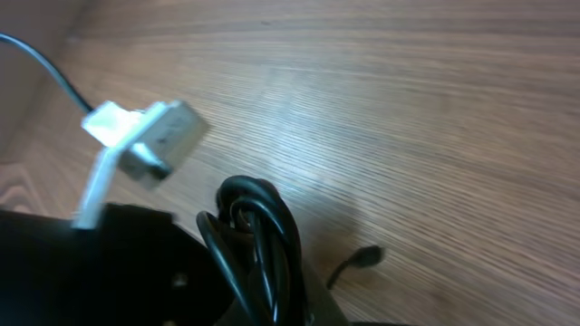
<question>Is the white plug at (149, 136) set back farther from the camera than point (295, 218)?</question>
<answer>nope</answer>
